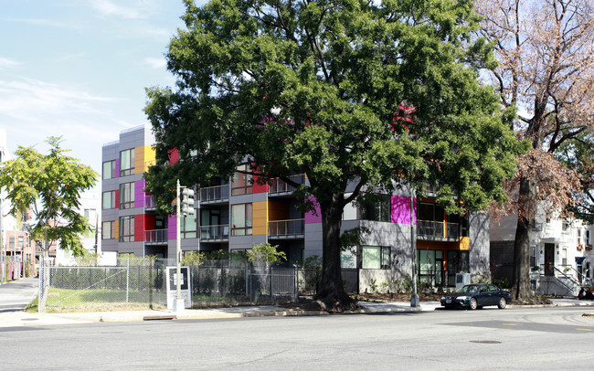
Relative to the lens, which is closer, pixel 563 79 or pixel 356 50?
pixel 356 50

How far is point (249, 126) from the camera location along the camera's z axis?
26.7m

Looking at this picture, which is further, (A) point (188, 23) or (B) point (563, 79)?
(B) point (563, 79)

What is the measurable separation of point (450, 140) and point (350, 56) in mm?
5421

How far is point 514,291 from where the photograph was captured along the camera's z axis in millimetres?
37438

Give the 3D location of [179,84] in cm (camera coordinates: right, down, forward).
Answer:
(-555, -477, 2861)

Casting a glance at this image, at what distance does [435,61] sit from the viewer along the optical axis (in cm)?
2481

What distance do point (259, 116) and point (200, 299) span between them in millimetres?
9834

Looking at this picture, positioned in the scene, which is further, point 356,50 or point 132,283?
point 132,283

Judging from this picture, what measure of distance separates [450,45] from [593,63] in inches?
510

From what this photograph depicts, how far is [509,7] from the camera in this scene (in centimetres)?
3594

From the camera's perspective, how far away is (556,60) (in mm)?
33938

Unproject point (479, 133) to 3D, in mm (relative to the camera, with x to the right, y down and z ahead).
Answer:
(7622, -2159, 25312)

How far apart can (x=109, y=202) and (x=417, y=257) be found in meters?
33.1

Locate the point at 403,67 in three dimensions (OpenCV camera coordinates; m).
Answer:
(4.40, -4.89, 25.00)

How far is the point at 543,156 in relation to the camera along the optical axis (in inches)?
1329

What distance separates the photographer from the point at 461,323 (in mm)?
21359

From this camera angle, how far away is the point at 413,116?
86.1 ft

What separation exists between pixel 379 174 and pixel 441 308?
12798mm

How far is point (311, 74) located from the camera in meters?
24.5

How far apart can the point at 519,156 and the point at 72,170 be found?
23834 mm
